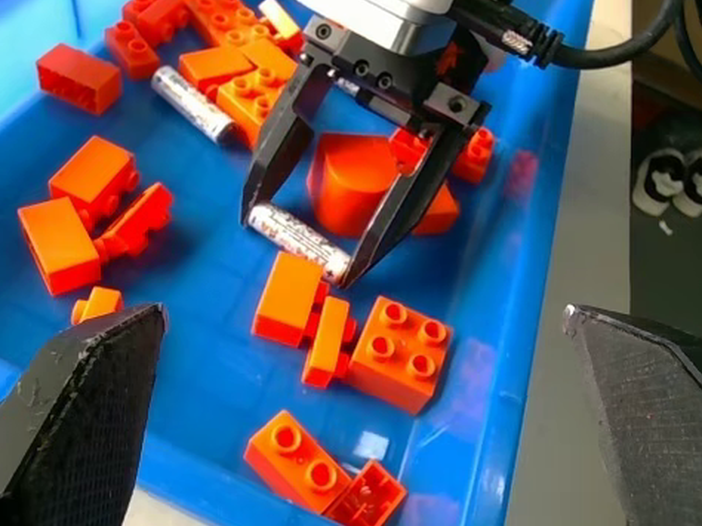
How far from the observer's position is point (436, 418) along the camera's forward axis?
195 mm

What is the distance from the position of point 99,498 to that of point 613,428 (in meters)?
0.072

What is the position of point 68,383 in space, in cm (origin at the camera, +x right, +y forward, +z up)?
(-3.3, 6.6, -1.4)

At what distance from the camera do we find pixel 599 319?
0.308ft

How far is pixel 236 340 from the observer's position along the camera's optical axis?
210mm

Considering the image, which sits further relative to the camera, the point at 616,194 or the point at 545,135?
the point at 616,194

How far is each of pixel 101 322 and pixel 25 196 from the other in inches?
6.57

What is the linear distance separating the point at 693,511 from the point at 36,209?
0.677ft

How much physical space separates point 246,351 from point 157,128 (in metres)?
0.116

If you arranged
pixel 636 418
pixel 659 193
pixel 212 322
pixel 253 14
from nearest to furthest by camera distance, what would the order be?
pixel 636 418, pixel 212 322, pixel 253 14, pixel 659 193

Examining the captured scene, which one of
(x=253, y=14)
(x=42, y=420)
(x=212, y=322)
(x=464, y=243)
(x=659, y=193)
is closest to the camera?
(x=42, y=420)

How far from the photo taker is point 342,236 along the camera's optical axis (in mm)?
252

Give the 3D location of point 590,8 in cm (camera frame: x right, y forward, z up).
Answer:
(12.7, 32.3, 13.7)

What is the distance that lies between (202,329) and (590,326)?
14.6 centimetres

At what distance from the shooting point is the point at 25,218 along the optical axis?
19.7cm

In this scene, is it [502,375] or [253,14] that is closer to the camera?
[502,375]

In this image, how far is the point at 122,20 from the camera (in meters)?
0.287

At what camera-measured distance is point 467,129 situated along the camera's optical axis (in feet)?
0.710

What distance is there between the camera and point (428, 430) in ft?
0.640

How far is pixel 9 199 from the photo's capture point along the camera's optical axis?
0.216 m

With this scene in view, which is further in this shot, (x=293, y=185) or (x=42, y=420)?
(x=293, y=185)

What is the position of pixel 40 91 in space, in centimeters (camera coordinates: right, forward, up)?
(-13.6, 24.9, 7.6)

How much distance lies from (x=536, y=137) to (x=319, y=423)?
0.146 metres
